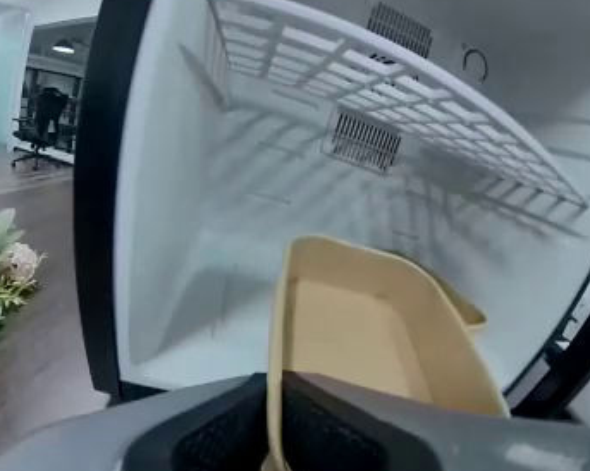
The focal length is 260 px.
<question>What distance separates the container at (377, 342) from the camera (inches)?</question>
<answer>Roughly 6.3 inches.</answer>
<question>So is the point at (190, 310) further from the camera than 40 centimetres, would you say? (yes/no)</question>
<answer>No</answer>
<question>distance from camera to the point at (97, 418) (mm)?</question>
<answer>Estimated at 55 millimetres.</answer>
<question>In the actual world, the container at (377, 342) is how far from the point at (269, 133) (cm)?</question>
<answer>The distance is about 24.3 centimetres.</answer>
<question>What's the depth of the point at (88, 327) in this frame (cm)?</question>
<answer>Approximately 11.2 centimetres.</answer>
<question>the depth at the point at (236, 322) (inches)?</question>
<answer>8.1 inches.</answer>
